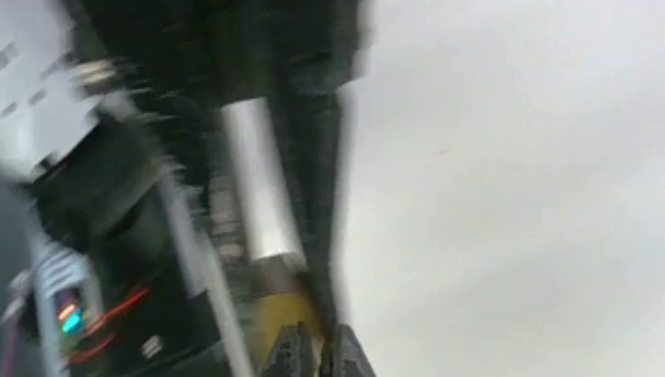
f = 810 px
[request] How far from the camera would you say the spot at [617, 184] is in cm?
[reply] Approximately 57 centimeters
[request] Tell me how far into the scene the spot at [337, 357] sits, measured from the camera. Measure in cm.
[reply] Approximately 12 centimeters
[request] distance camera the spot at [496, 348]
Measure in cm.
[reply] Approximately 51 centimeters
[request] Compare the spot at [576, 43] with the spot at [309, 344]: which one is closer to the camera?
[reply] The spot at [309, 344]
[request] Can you see whether the spot at [249, 221] or the spot at [547, 350] is farther from the camera?
[reply] The spot at [547, 350]
